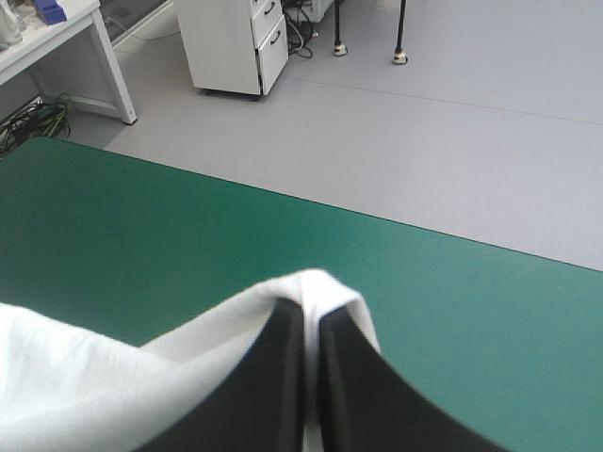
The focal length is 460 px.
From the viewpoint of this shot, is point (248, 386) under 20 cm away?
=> yes
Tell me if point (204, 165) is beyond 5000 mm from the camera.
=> no
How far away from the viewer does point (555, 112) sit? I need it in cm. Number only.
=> 220.5
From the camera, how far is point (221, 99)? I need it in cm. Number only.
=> 244.1
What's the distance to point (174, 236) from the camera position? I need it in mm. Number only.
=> 725
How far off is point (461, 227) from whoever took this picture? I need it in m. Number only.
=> 1.723
